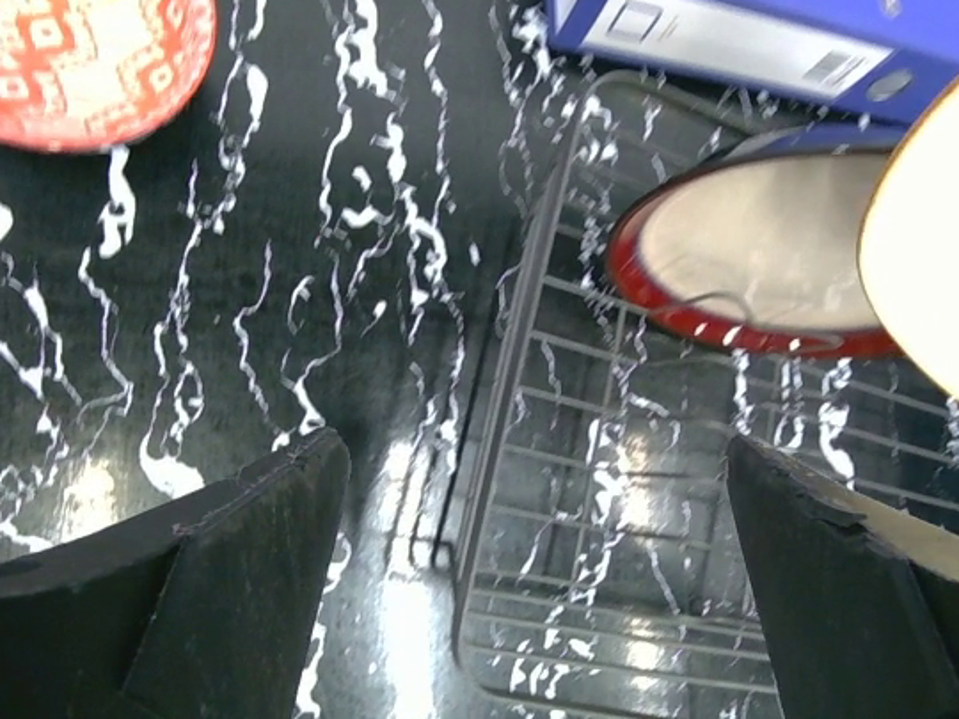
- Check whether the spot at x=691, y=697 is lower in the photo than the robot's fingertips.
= yes
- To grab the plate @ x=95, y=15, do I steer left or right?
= left
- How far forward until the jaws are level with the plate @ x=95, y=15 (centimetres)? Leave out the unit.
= 22.8
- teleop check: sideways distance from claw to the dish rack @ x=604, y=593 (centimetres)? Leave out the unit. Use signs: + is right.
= 3.2
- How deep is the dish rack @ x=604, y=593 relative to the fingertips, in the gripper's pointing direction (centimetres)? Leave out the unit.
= 6.7
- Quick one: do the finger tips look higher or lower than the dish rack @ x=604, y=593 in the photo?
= higher
